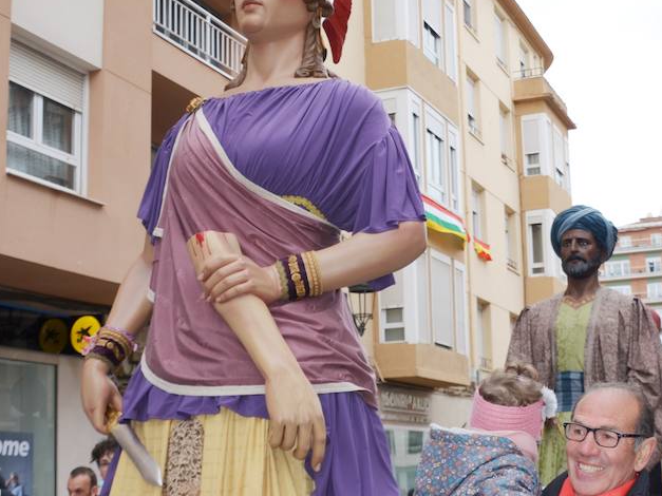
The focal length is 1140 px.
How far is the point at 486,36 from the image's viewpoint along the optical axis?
33232 millimetres

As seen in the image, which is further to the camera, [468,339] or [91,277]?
[468,339]

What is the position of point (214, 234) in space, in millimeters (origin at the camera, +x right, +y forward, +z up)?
(-250, 2513, 27)

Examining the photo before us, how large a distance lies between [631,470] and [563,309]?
2.13 meters

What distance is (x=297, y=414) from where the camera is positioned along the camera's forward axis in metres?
2.34

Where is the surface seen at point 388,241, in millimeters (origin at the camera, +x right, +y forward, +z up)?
(133, 2641, 15)

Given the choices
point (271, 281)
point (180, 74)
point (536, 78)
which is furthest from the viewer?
point (536, 78)

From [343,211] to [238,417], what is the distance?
22.3 inches

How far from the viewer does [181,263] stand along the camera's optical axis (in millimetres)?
2696

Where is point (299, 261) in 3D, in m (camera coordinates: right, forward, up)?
(-0.07, 2.54, -0.03)

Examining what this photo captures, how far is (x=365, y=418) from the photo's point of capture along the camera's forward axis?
2574 millimetres

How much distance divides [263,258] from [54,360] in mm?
12887

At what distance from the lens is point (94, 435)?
53.5 ft

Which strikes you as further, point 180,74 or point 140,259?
point 180,74

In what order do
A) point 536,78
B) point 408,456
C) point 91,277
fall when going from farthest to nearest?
point 536,78
point 408,456
point 91,277

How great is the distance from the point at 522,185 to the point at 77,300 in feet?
70.7

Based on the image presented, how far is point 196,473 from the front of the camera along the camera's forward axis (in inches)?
96.7

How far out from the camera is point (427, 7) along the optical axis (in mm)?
26924

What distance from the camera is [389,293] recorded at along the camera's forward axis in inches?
978

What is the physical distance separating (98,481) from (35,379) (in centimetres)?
587

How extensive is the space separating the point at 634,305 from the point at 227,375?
111 inches

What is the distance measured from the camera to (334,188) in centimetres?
271

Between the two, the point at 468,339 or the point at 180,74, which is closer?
the point at 180,74
